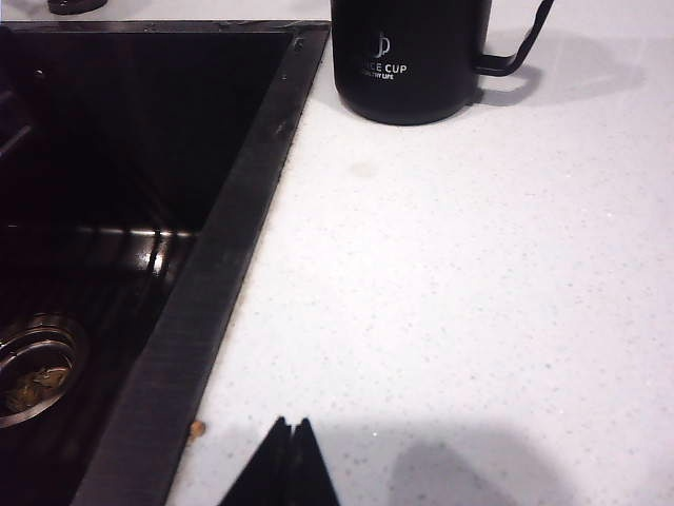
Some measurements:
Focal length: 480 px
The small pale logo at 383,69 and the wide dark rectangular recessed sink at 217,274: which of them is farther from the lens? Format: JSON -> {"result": "small pale logo"}
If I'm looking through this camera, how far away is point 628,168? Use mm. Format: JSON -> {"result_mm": 229}
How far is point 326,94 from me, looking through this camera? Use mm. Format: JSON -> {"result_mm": 298}
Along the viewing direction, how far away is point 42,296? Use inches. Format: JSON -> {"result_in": 18.1}
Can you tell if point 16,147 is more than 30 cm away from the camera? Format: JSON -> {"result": true}
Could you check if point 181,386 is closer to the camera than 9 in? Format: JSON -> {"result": true}
